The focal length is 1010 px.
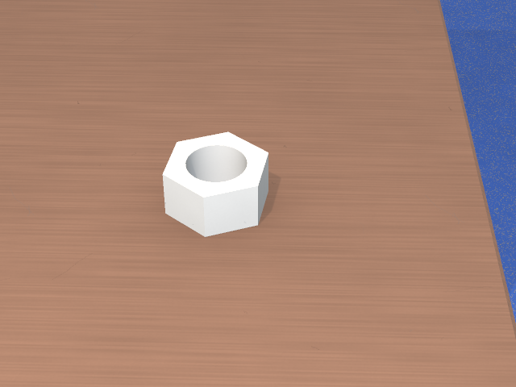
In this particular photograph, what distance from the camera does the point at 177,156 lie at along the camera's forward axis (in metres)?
0.407

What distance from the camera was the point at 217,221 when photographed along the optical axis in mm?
396

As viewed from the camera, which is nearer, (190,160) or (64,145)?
(190,160)

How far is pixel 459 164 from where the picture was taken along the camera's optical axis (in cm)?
43.7

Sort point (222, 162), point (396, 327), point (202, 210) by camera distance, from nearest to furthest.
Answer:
point (396, 327)
point (202, 210)
point (222, 162)

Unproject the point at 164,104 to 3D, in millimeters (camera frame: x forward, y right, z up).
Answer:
(473, -44, 42)

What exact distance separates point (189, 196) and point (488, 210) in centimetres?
12.3

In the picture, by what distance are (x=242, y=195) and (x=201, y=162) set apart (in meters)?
0.032

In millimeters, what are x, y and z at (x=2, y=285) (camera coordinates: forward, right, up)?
(378, -96, -34)

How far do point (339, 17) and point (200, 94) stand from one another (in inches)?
4.08

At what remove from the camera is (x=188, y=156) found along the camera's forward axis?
40.7cm

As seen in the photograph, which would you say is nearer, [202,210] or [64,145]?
[202,210]

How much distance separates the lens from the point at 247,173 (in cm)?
39.8

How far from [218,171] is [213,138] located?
0.014m

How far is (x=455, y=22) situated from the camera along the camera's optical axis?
214.5 cm

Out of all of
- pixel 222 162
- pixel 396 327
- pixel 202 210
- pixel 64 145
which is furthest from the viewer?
pixel 64 145

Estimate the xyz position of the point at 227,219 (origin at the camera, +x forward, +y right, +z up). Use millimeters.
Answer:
(398, -12, -10)

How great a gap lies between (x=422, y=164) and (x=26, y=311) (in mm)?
180

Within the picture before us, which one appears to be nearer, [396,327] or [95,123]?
[396,327]

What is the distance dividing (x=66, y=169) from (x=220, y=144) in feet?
0.232

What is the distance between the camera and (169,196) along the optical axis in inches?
15.83

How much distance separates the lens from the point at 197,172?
1.371 feet

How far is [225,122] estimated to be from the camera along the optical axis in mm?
461
